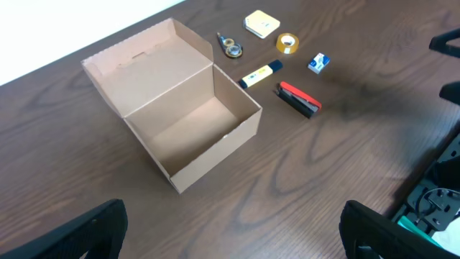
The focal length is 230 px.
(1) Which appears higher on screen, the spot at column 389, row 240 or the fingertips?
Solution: the fingertips
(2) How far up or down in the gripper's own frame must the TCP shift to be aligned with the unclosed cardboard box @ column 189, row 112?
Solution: down by 0.116 m
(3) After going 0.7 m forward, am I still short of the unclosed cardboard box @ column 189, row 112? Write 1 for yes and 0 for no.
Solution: 0
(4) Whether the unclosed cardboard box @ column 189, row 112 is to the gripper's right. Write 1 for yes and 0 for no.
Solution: 0
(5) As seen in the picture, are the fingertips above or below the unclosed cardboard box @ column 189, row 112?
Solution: below
